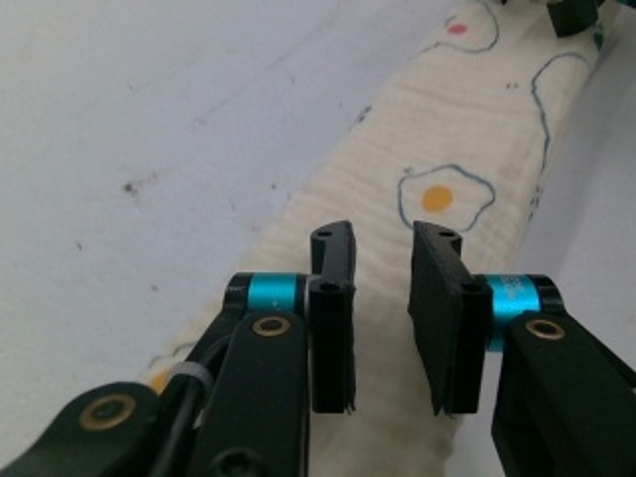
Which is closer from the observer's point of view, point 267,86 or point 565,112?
point 565,112

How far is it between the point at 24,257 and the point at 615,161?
0.229 m

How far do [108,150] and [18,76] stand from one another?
0.219 ft

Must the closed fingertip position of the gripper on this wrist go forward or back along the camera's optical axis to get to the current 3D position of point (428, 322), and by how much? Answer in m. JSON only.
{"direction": "back", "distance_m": 0.025}

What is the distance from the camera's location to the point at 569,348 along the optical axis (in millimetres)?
63

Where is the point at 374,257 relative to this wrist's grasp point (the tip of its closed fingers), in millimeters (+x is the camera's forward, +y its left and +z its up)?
(9, -1, 2)

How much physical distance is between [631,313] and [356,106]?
132 mm

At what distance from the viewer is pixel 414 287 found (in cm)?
10.0

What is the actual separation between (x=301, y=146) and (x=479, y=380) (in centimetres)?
12.4

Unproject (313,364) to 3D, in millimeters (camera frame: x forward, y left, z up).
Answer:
(78, 1, -23)

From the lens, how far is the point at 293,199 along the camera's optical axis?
14.7 cm

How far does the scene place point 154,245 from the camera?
149 mm

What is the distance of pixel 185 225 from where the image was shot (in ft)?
0.505

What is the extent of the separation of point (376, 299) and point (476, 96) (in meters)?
0.106

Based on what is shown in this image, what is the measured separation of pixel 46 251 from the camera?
0.148m

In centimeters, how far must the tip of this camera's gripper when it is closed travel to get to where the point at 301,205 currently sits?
4.1

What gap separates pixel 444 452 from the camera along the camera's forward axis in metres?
0.093

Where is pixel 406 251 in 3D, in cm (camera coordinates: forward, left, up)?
(12.2, -2.5, -0.4)

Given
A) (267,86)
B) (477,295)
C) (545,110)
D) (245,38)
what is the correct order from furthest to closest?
1. (245,38)
2. (267,86)
3. (545,110)
4. (477,295)

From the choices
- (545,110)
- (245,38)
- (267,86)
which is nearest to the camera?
(545,110)

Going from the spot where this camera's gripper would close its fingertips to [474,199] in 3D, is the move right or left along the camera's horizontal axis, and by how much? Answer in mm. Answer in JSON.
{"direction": "right", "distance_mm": 34}

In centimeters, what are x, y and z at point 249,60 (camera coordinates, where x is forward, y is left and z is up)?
(20.7, 3.2, 8.5)

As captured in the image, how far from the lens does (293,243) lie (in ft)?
0.435

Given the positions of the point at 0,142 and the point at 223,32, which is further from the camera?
the point at 223,32

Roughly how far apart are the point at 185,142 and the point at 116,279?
6.4 centimetres

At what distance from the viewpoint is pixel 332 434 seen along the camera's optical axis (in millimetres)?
94
